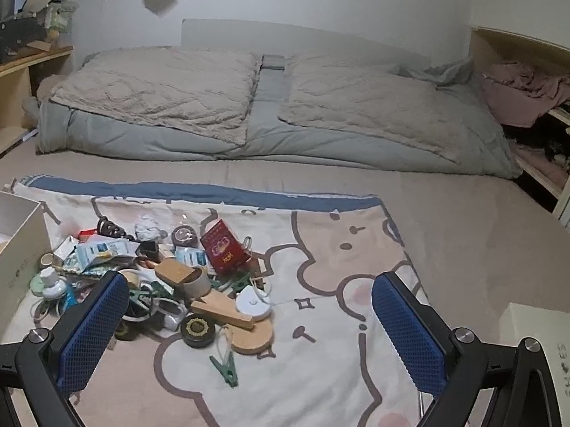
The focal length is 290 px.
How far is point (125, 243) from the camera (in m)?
0.420
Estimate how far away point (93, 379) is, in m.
0.273
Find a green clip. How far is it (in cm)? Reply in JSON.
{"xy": [227, 370], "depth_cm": 31.5}
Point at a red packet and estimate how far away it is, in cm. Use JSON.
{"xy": [225, 252], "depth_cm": 45.3}
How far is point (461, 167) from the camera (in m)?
0.850
